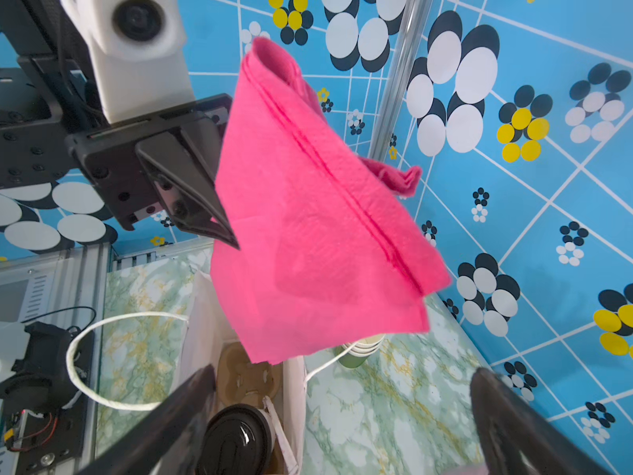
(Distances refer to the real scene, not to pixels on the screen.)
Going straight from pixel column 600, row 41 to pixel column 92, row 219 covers 938 millimeters.
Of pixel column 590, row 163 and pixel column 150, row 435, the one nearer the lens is pixel column 150, row 435.
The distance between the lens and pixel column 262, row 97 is 88 millimeters.
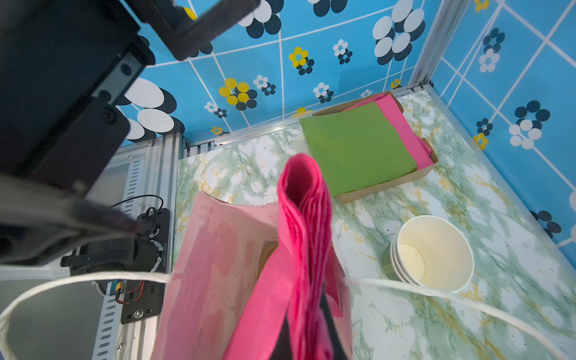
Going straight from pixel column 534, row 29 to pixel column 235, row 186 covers 634 millimeters.
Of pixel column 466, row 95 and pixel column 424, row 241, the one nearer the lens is pixel column 424, row 241.
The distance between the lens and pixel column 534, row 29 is 350 millimeters.
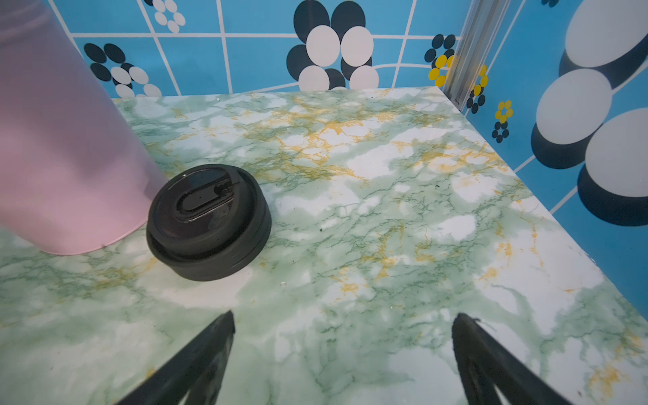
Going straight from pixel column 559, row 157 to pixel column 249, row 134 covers 398 millimeters.
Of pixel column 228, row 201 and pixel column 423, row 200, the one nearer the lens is pixel column 228, row 201.
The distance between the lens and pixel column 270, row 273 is 184 millimeters.
